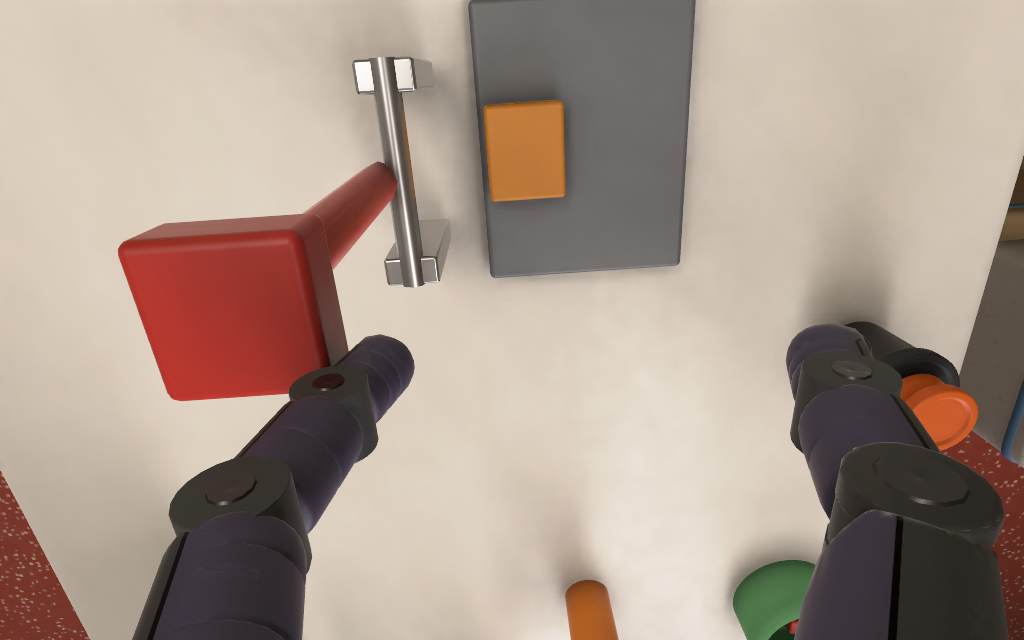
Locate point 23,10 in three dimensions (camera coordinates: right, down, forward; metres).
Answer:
(-0.304, -0.193, 0.350)

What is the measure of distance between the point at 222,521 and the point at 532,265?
339 mm

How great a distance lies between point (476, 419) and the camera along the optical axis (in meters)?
0.480

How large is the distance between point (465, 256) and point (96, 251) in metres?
0.270

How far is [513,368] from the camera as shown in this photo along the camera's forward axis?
46.1 centimetres

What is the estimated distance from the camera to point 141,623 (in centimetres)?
6.8

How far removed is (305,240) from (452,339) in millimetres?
329

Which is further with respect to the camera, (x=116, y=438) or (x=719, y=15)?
(x=116, y=438)

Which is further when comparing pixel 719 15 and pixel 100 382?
pixel 100 382

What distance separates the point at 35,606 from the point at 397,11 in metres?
2.033

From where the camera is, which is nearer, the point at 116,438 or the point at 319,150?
the point at 319,150

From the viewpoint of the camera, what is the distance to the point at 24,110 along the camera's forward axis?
1.224 feet

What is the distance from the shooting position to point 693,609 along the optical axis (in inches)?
22.85

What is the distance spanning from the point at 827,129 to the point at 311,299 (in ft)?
1.305

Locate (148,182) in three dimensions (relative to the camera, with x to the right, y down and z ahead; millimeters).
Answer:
(-255, -96, 394)

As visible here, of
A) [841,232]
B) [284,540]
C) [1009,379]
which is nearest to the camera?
[284,540]

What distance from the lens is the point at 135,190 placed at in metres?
0.396

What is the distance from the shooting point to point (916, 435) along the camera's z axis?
9.1 cm

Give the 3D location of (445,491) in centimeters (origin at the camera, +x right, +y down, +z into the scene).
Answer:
(-6.0, 15.6, 51.0)

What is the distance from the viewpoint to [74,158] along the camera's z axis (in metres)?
0.386

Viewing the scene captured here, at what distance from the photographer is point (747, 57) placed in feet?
1.223

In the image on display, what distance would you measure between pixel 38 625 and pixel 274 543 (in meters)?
2.198

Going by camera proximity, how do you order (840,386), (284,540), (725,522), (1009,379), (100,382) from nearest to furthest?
1. (284,540)
2. (840,386)
3. (100,382)
4. (725,522)
5. (1009,379)
